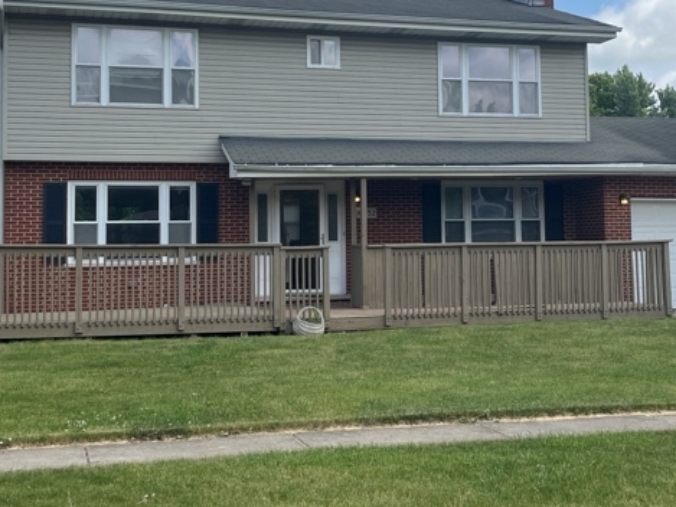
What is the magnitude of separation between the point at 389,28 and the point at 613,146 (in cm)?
486

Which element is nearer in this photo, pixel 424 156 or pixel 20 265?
pixel 20 265

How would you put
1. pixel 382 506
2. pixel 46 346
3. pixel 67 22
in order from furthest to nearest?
pixel 67 22, pixel 46 346, pixel 382 506

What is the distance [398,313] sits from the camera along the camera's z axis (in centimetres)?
1633

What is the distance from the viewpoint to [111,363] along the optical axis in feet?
41.5

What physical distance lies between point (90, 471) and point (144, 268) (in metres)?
9.14

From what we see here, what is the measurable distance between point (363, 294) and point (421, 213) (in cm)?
337

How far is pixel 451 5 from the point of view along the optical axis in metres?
22.1

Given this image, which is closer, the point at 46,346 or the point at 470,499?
the point at 470,499

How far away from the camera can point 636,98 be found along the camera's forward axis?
57637mm

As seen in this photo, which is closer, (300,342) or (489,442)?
(489,442)

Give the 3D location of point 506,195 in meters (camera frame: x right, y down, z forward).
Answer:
(3.08, -1.07, 19.91)

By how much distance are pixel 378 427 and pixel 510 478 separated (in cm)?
220

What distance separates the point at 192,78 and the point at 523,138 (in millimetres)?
6212

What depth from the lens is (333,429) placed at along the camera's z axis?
9005 mm

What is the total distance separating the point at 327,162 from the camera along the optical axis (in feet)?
57.6

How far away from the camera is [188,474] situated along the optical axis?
7299 mm

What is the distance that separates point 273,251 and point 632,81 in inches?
1826

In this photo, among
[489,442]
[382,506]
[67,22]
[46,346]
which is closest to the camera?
[382,506]

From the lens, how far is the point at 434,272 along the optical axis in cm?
1646

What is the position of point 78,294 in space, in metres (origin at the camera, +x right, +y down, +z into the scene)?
(-3.50, 0.54, 15.09)

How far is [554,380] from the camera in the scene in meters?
11.0

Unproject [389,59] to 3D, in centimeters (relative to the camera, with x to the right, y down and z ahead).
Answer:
(95, -354, 1982)
